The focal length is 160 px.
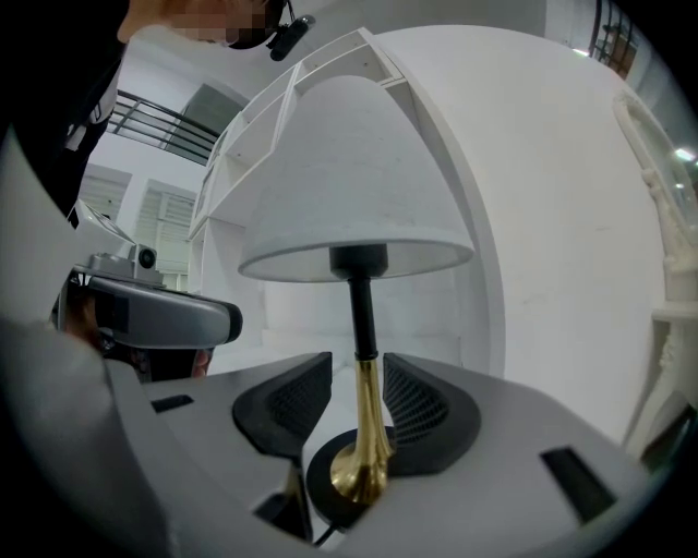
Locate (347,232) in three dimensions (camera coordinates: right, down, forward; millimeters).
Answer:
(-2, -19, 72)

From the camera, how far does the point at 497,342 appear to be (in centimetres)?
11.3

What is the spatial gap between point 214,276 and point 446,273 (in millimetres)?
710

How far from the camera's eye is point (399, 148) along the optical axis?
3.28 inches

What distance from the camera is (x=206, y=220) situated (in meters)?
0.481

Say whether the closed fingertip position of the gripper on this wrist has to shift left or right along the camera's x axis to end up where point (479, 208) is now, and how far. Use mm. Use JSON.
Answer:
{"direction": "right", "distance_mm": 116}

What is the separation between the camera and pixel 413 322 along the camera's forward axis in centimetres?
38.4

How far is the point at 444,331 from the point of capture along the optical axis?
34.0 cm

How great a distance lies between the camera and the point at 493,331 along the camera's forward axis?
0.378 ft

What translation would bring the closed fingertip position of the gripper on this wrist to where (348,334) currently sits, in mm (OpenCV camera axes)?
(-4, 115, 355)

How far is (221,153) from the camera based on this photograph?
50.0 centimetres

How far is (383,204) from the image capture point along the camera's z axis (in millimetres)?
72

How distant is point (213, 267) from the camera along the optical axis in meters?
0.479

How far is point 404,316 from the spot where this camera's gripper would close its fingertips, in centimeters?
32.5

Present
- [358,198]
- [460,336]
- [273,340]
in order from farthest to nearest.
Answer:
[273,340] → [460,336] → [358,198]

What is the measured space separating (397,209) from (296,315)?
55.9 centimetres

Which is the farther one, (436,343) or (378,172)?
(436,343)

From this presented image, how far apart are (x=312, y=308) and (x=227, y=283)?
336 mm

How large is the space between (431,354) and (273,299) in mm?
580

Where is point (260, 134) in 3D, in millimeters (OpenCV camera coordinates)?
(-365, -560, 483)

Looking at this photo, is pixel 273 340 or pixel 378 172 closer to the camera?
pixel 378 172

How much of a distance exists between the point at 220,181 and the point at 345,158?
76.2 centimetres

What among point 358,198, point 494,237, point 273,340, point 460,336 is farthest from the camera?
point 273,340

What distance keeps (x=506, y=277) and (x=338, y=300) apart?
41.7 centimetres

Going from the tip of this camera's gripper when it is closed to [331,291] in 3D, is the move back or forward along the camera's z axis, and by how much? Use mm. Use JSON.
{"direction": "forward", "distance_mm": 387}

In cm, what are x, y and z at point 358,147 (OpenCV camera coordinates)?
(0.3, -7.5, 8.2)

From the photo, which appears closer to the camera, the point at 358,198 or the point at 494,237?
the point at 358,198
